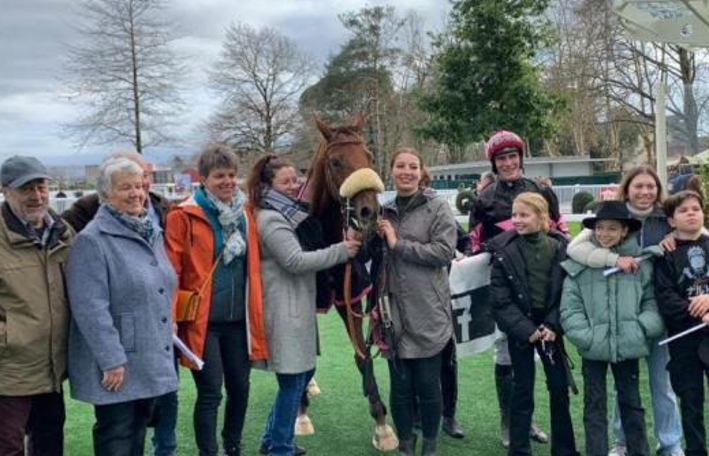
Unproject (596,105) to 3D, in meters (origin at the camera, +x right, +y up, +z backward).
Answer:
(12.14, 6.15, -34.26)

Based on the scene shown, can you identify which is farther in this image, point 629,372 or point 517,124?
point 517,124

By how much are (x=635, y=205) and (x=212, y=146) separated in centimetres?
241

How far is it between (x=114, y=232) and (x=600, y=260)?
2.42 metres

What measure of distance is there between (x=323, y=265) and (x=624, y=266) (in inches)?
62.0

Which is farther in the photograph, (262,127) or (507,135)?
(262,127)

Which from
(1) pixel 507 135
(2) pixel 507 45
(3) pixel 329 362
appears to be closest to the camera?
(1) pixel 507 135

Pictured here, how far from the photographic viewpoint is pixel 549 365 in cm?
384

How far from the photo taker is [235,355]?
373 cm

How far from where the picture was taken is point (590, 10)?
90.0 feet

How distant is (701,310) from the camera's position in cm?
350

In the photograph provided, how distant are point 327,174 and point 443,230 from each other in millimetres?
819

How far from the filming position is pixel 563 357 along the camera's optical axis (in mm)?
3824

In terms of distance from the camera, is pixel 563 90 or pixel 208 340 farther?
pixel 563 90

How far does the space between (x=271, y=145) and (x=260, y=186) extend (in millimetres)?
31275

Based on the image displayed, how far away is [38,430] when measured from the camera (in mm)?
3370

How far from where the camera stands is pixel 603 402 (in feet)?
12.3

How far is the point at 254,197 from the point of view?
12.7 feet

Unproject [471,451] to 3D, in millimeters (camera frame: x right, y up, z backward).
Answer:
(722, -1369, -4285)

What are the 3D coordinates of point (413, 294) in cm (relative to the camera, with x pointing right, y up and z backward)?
(31, -35, -370)

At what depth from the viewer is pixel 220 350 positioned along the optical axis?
372 centimetres

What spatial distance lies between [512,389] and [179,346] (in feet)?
6.23

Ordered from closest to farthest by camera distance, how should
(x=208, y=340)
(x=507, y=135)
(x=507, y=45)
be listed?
(x=208, y=340) → (x=507, y=135) → (x=507, y=45)
